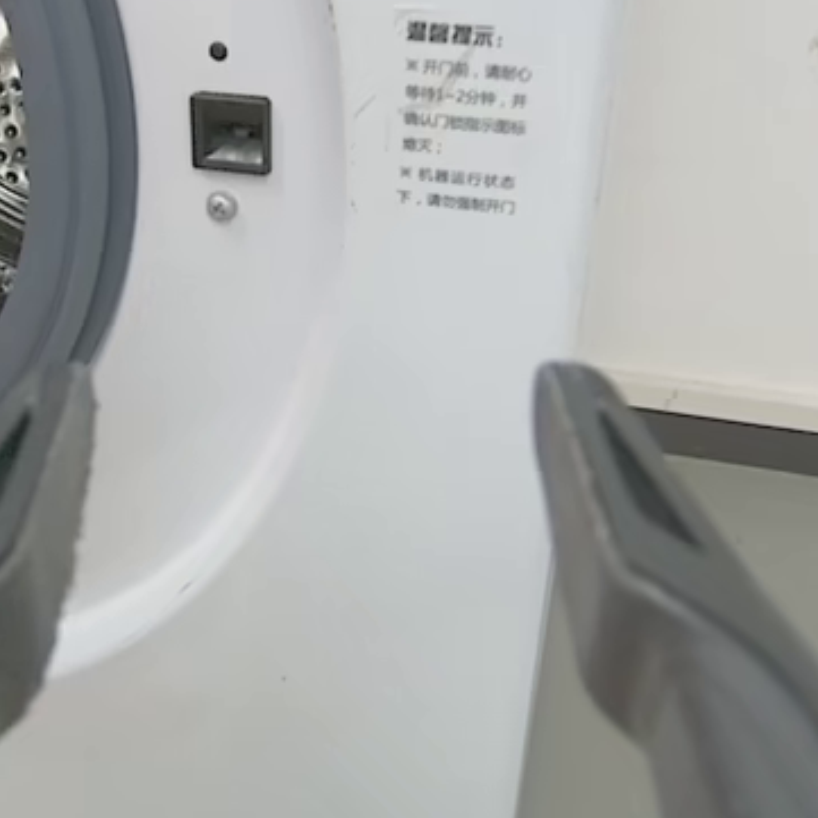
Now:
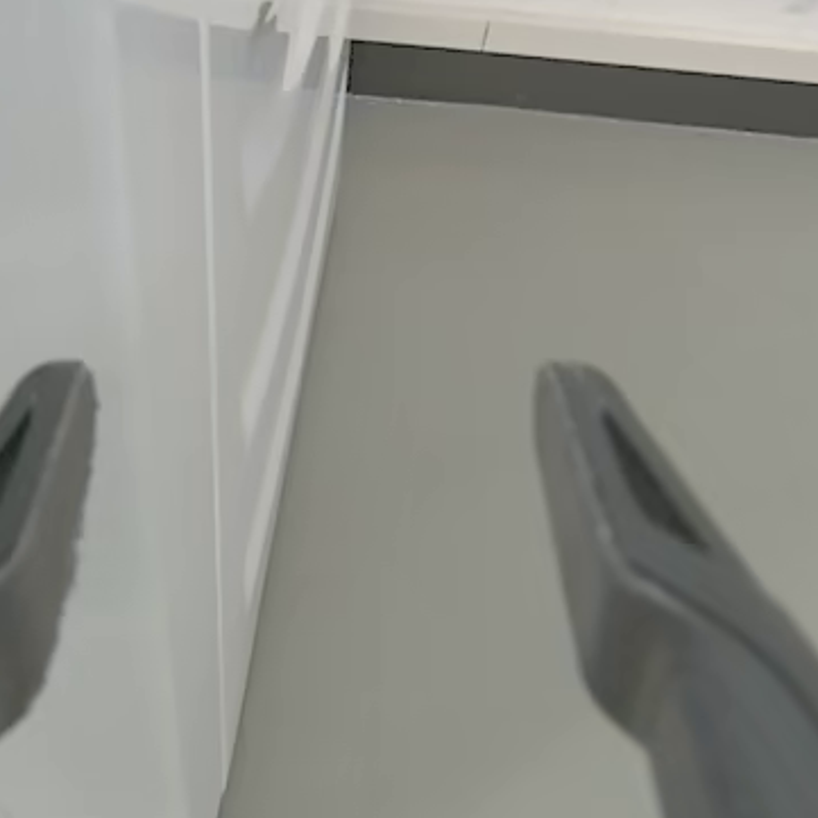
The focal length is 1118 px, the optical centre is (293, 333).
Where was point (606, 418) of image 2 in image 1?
on the gripper
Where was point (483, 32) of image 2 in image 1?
[675, 399]
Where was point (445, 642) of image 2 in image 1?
out of view
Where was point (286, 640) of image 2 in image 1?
out of view
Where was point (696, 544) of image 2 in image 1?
on the gripper
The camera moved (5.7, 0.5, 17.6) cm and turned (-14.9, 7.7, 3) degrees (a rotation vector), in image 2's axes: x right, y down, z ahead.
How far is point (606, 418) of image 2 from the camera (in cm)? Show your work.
In image 1: it moves with the camera, so can't triangulate
Depth ≈ 10.1 cm
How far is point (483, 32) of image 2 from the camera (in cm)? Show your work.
In image 1: (675, 399)
Lens distortion: small
With the camera's turn undone = (675, 399) rotated by (14.9, -7.7, -3) degrees = (514, 92)
Shift in y = 92 - 32 = 60 px
Pixels from centre = 92 - 333 = -241 px
Depth = (focal length · move down - pixels from centre · move ahead) / shift = (1118 · 0.5 - (-241) · 17.6) / 60 = (559 - (-4241.6)) / 60 = 4800.6 / 60 = 80.0 cm
